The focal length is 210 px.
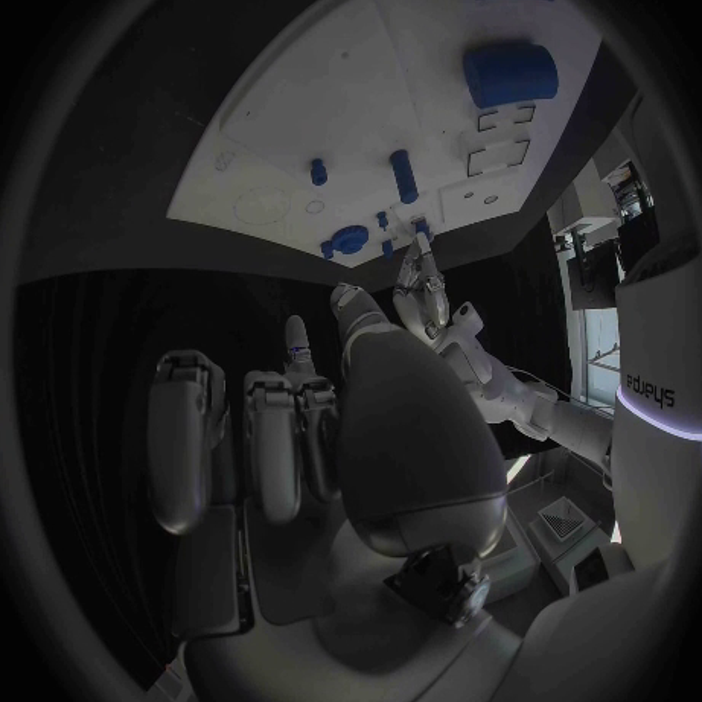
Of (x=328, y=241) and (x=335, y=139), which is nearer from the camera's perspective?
(x=335, y=139)

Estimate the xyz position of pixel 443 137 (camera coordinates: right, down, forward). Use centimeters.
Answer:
(8.9, -16.2, 14.2)

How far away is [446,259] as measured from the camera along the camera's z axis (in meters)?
0.57

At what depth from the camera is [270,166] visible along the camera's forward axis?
143 millimetres

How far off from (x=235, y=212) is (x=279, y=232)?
2.98 inches

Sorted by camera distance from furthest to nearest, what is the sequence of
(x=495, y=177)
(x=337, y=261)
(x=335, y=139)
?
(x=337, y=261) → (x=495, y=177) → (x=335, y=139)

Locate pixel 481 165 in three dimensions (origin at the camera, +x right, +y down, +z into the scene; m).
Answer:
(0.135, -0.153, 0.151)

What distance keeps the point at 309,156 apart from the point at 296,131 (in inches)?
1.02

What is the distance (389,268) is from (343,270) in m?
0.15

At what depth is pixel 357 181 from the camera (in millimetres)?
176

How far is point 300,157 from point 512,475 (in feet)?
7.06

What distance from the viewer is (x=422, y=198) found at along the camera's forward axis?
23.4cm

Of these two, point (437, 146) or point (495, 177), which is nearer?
point (437, 146)

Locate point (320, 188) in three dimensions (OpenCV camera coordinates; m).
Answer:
(-0.029, -0.126, 0.172)

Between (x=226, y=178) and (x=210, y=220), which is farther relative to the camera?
(x=210, y=220)

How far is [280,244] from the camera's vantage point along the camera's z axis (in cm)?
28.5

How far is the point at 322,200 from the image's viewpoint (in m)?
0.21

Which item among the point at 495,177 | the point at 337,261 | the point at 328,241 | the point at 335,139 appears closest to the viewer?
the point at 335,139

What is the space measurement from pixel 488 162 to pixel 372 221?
0.18m

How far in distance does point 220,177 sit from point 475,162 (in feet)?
0.79

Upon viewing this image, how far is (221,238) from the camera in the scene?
8.62 inches

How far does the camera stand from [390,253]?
0.37 m

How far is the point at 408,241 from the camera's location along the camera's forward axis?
15.36 inches
